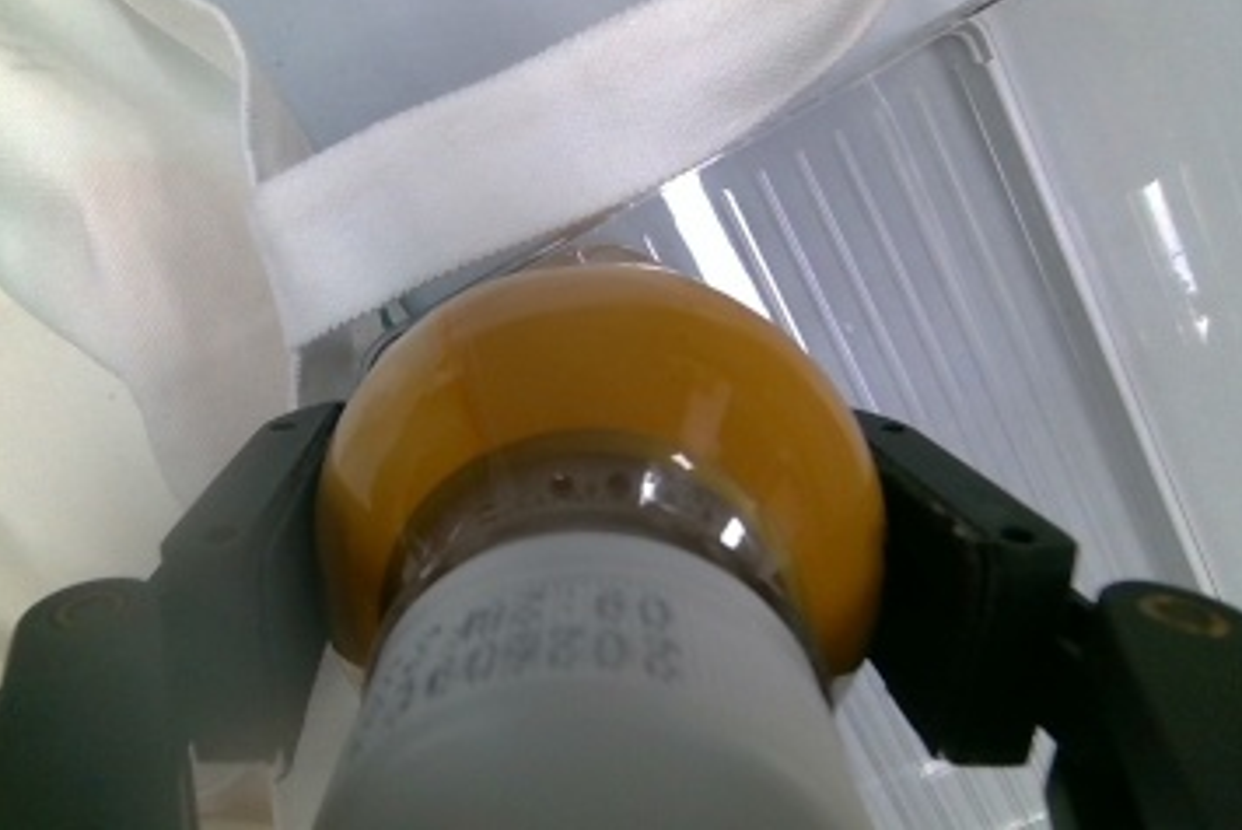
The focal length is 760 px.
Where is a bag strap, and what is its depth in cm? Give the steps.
Position in the image: (558, 148)
Opposite edges: (538, 57), (607, 207)
Size in pixels = sqrt((607 - 538)**2 + (207 - 57)**2) = 165 px
Real size ~ 2.3 cm
Depth = focal length * real size / size in pixels = 760 * 2.3 / 165 = 10.6 cm
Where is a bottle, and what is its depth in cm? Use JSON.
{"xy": [610, 425], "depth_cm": 7.3}
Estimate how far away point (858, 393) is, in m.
0.203
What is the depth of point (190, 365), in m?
0.136
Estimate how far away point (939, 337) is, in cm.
19.9
